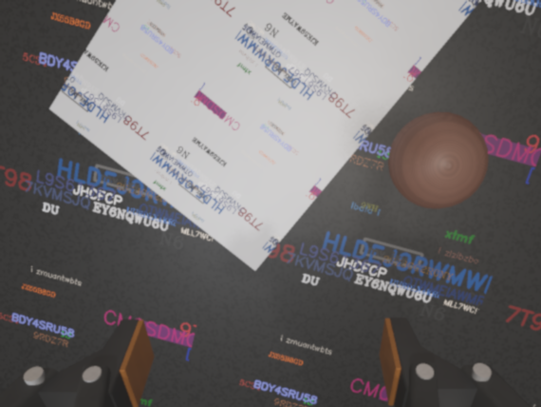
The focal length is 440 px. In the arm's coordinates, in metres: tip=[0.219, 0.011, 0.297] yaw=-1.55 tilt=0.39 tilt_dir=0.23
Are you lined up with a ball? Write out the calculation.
Ball: at (438, 160)
Where the gripper would land: (308, 205)
Offset right in the image ≈ 0.086 m
Offset up in the image ≈ 0.042 m
Image right, in the arm's axes = (cos(yaw), sin(yaw)) = (cos(-1.55), sin(-1.55)) = (0.021, -1.000)
Image up, in the arm's axes = (-sin(yaw), cos(yaw)) = (1.000, 0.021)
Move = offset right × image right + offset up × image up = 0.086 × (0.021, -1.000) + 0.042 × (1.000, 0.021) = (0.044, -0.085) m
Target = tip + move = (0.219, 0.011) + (0.044, -0.085) = (0.263, -0.074) m
Distance to move = √(0.044² + (-0.085)²) = 0.096 m
Lined up (within 0.02 m)? 0.096 ≥ 0.02, so no
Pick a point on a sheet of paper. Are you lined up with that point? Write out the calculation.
Sheet of paper: at (248, 99)
Where the gripper would land: (308, 205)
Offset right in the image ≈ -0.046 m
Offset up in the image ≈ 0.082 m
Image right, in the arm's axes = (cos(yaw), sin(yaw)) = (cos(-1.55), sin(-1.55)) = (0.021, -1.000)
Image up, in the arm's axes = (-sin(yaw), cos(yaw)) = (1.000, 0.021)
Move = offset right × image right + offset up × image up = -0.046 × (0.021, -1.000) + 0.082 × (1.000, 0.021) = (0.081, 0.048) m
Target = tip + move = (0.219, 0.011) + (0.081, 0.048) = (0.300, 0.059) m
Distance to move = √(0.081² + 0.048²) = 0.094 m
Lined up (within 0.02 m)? 0.094 ≥ 0.02, so no
